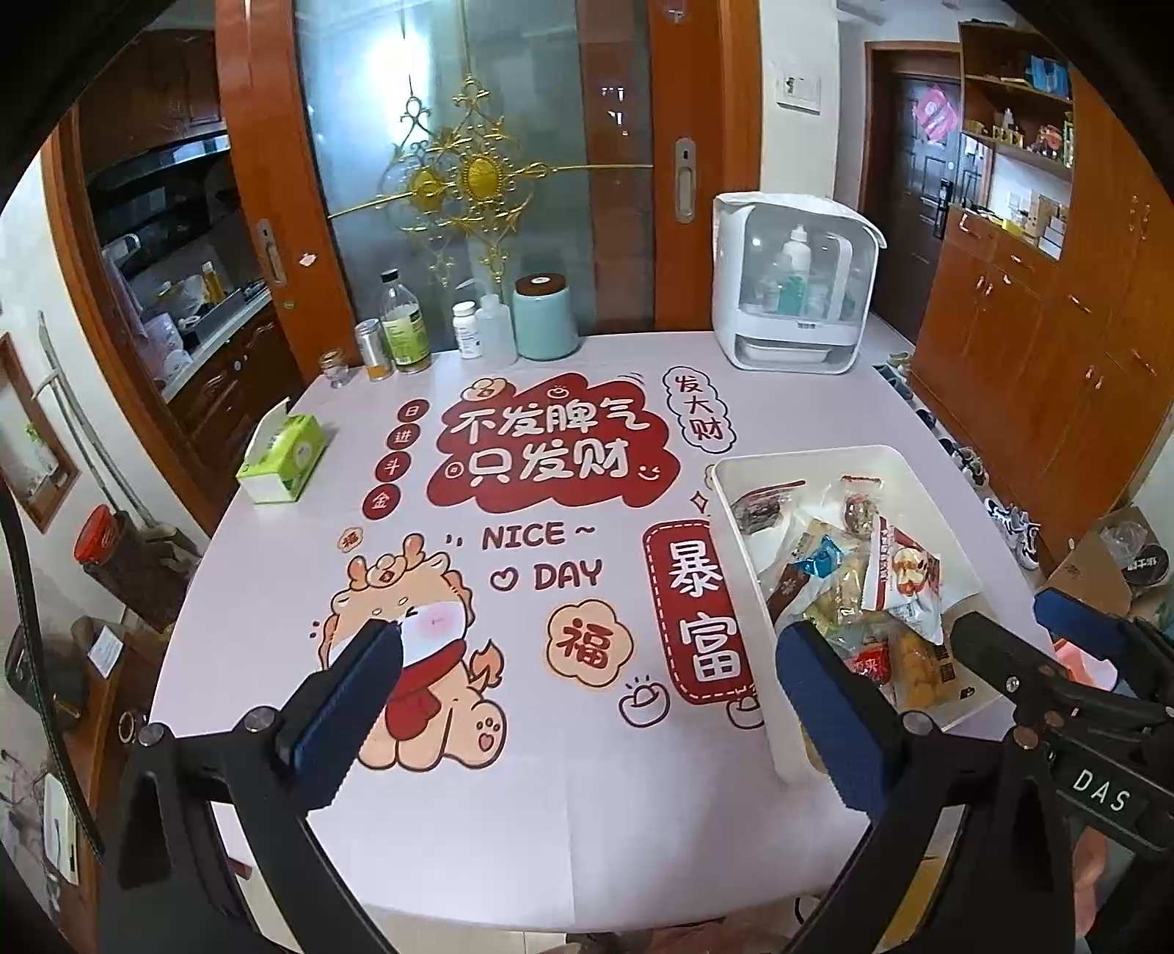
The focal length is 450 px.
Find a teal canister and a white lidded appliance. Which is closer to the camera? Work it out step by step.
Teal canister: at (545, 320), depth ≈ 69.7 cm
White lidded appliance: at (797, 287), depth ≈ 60.5 cm
Depths: 60.5 < 69.7
Closer to the camera: white lidded appliance
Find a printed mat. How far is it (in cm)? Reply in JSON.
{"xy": [514, 808], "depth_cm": 29.4}
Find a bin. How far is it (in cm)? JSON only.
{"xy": [750, 588], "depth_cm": 34.2}
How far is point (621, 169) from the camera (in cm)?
62.2
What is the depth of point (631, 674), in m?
0.374
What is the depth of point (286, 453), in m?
0.529
